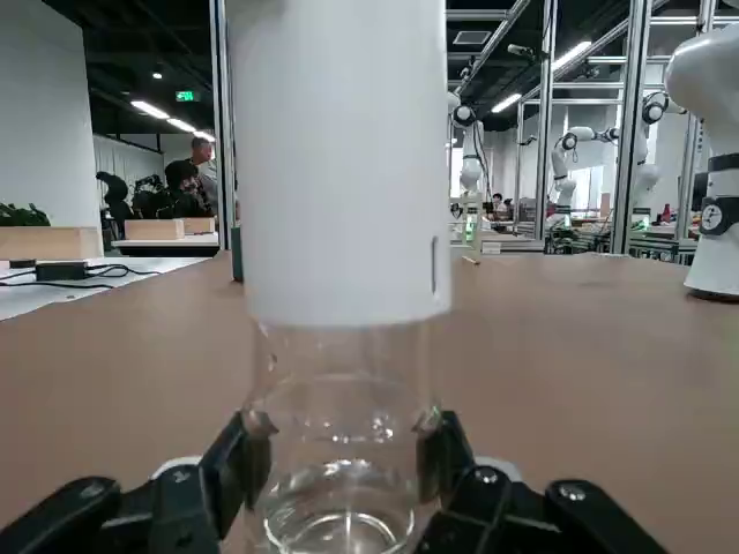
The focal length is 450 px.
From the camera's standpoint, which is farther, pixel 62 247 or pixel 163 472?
pixel 62 247

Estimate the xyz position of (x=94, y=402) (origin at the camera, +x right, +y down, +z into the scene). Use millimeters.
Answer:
(-191, 82, 306)

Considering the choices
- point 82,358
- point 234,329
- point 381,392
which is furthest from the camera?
point 234,329

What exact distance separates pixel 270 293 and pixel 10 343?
47.8 cm

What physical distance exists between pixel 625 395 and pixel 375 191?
0.980 ft

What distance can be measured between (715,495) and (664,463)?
27 millimetres

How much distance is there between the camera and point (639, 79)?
1.35 meters

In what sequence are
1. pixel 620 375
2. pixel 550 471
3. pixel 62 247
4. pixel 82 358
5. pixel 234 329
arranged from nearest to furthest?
pixel 550 471 < pixel 620 375 < pixel 82 358 < pixel 234 329 < pixel 62 247

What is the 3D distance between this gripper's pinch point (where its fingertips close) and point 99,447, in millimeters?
174

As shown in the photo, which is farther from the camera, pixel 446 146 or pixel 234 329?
pixel 234 329

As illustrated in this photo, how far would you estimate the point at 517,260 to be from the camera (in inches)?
46.88

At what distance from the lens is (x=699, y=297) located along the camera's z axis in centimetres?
67.5

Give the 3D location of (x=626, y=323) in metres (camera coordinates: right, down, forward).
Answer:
(0.298, 0.047, 0.520)

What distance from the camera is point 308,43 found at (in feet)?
0.31

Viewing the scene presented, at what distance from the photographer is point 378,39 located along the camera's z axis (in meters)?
0.10

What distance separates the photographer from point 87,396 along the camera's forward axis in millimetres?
315

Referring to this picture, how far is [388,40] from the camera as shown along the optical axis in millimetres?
95

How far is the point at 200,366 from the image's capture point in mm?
377

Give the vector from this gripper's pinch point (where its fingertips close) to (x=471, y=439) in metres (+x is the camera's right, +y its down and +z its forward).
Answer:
(0.066, 0.039, 0.100)

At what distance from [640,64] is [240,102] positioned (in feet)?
5.32

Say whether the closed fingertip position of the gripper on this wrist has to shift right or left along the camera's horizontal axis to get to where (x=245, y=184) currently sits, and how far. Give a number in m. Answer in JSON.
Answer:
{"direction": "left", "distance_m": 0.022}

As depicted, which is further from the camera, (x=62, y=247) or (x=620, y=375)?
(x=62, y=247)

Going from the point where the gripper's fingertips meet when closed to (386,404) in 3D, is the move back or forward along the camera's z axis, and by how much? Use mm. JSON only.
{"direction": "back", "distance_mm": 43}

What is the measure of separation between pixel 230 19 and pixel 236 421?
109 millimetres

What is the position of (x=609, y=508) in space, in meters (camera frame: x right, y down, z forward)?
(0.049, 0.047, 0.092)

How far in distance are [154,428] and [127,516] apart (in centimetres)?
19.1

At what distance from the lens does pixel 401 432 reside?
0.12 m
